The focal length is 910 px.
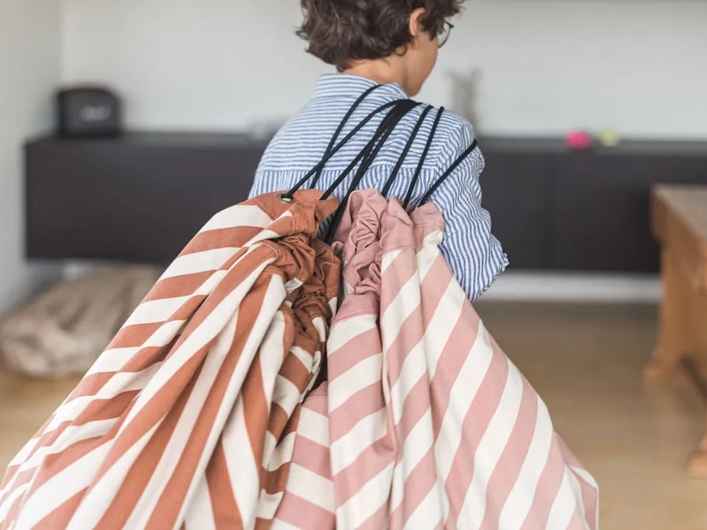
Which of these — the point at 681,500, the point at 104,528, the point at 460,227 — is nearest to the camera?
the point at 104,528

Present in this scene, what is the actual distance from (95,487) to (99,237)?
2717mm

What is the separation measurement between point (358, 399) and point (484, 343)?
177 mm

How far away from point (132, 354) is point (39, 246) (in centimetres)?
269

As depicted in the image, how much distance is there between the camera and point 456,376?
1120 millimetres

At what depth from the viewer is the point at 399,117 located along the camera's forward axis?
1.33 m

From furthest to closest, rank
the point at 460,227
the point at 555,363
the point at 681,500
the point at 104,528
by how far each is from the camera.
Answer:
the point at 555,363, the point at 681,500, the point at 460,227, the point at 104,528

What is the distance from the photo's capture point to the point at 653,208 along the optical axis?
3157 millimetres

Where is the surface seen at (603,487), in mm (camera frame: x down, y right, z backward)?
(569, 639, -2334)

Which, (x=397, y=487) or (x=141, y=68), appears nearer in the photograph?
(x=397, y=487)

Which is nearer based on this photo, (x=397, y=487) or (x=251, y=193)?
(x=397, y=487)

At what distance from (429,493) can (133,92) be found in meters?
3.21

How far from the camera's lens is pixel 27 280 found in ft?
12.1

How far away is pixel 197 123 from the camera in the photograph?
3.96m

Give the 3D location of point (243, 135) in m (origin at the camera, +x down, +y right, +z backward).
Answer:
(-0.54, -0.46, -3.83)

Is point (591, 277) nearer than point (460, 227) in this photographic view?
No

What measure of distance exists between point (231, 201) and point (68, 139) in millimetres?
719

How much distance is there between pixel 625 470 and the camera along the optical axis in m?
2.42

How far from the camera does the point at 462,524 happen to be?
110cm

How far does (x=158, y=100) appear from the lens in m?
3.95

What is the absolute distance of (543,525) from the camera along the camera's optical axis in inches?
43.9

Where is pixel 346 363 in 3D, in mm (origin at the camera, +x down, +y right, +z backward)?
(120, -8, -1109)

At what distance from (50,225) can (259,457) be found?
9.11ft
